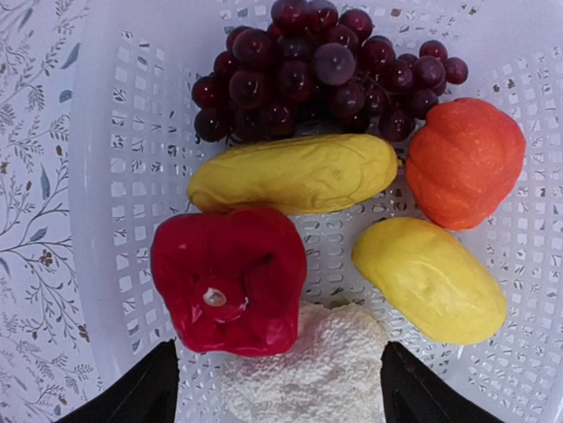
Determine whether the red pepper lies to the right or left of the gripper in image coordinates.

left

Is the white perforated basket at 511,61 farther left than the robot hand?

No.

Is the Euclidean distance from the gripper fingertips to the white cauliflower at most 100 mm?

Yes.

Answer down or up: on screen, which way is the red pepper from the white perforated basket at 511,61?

down

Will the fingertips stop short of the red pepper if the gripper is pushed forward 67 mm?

No.

